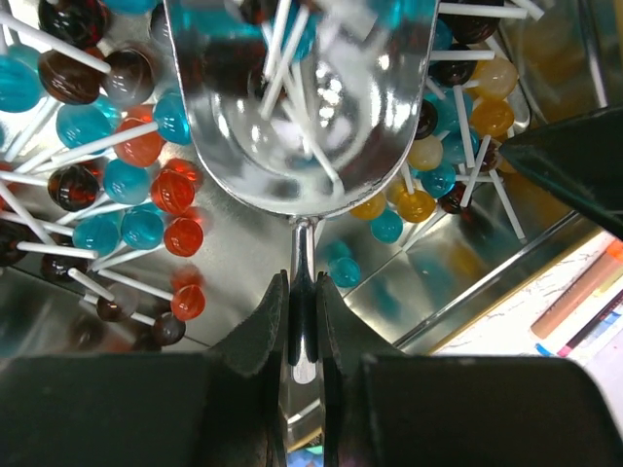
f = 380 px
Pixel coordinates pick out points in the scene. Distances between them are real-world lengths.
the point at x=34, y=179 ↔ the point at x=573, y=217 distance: 0.19 meters
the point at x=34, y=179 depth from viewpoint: 0.12 meters
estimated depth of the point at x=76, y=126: 0.11 meters
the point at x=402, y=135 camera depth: 0.11 meters
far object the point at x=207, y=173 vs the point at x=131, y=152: the point at x=207, y=173
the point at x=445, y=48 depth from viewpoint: 0.12 meters
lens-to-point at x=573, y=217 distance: 0.14 meters
